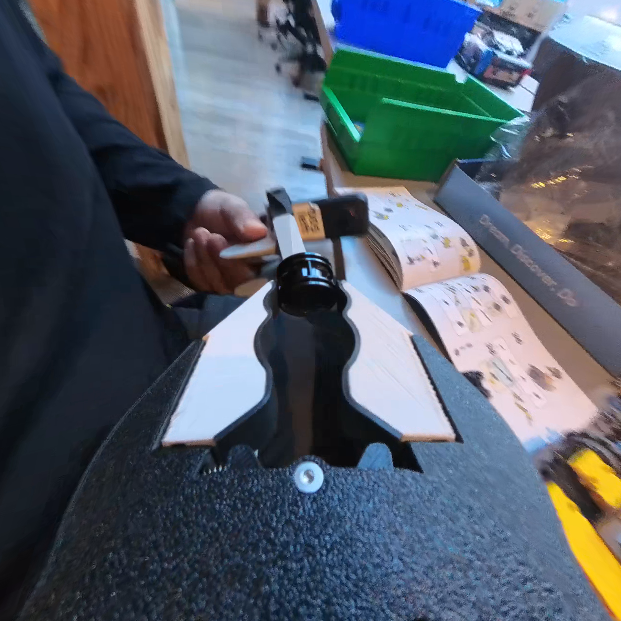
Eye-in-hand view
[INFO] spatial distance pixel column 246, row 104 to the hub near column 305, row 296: 104 inches
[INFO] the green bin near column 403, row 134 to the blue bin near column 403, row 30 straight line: 16 inches
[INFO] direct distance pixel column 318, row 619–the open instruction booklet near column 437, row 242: 13 inches
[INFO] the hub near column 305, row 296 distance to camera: 5 inches
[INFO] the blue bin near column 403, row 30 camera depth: 22 inches
